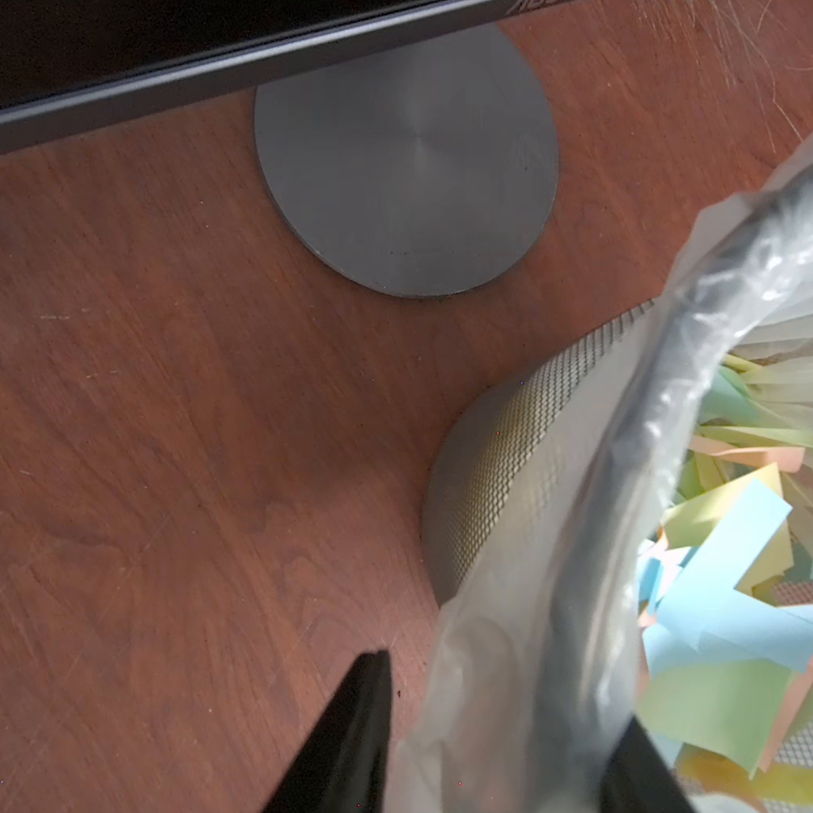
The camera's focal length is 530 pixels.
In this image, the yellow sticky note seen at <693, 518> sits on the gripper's right.
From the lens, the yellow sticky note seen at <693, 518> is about 214 millimeters away.
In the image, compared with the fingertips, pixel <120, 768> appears lower.
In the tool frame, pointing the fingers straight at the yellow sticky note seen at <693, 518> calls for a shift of 85 millimeters to the right and 63 millimeters down.
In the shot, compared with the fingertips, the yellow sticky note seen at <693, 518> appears higher.
